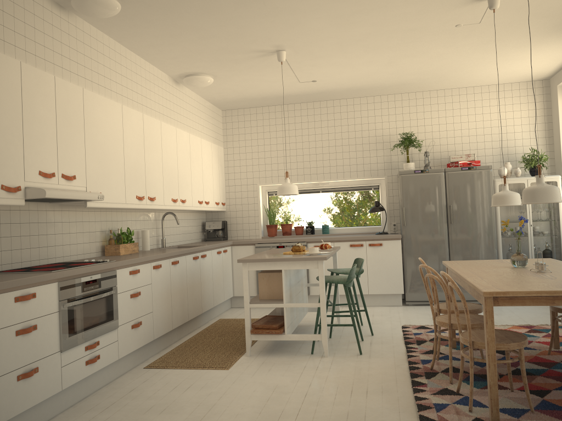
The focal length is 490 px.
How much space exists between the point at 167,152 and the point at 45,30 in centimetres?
205

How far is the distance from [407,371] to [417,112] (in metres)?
4.16

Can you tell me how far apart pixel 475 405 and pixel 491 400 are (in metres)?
0.31

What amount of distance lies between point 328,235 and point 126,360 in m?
3.70

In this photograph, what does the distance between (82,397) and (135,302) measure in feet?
2.90

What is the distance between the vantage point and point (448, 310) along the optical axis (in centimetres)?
336

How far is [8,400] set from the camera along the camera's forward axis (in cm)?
267

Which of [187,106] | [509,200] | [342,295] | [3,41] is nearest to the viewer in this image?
[3,41]

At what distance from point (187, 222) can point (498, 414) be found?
15.8 feet

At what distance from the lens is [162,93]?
537 centimetres

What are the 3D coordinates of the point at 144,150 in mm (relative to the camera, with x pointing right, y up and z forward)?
(-1366, 564, 4854)

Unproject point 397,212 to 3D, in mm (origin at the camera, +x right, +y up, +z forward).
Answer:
(1632, -77, 6843)

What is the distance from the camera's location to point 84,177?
3847 millimetres

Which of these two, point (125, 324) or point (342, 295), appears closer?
point (125, 324)

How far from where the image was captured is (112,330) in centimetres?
370

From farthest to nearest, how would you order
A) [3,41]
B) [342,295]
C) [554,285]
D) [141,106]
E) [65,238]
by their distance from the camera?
1. [342,295]
2. [141,106]
3. [65,238]
4. [3,41]
5. [554,285]

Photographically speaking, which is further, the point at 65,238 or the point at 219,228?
the point at 219,228

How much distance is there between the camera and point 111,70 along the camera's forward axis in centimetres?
434

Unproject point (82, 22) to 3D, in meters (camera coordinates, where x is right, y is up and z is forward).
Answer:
(-1.61, 1.49, 3.94)

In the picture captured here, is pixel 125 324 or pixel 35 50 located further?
pixel 125 324

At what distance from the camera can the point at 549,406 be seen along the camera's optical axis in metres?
2.91

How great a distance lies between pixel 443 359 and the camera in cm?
388

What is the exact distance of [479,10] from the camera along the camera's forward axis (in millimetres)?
4133
